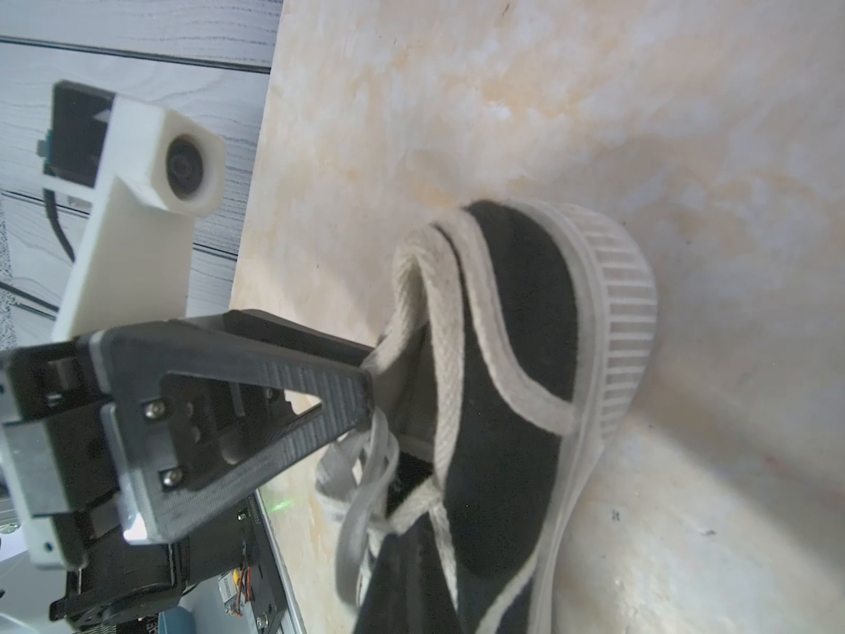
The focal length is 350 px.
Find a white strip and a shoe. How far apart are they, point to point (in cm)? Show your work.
White strip: at (528, 399), depth ≈ 8.8 cm
Shoe: at (507, 360), depth ≈ 8.5 cm
Offset across the image ≈ 1.1 cm
Depth offset = 8.8 − 8.5 = 0.3 cm
Total distance = √(offset across the image² + depth offset²) = √(1.1² + 0.3²) = 1.1 cm
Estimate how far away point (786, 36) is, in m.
0.093
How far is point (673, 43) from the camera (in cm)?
11.1
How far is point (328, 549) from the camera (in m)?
0.270
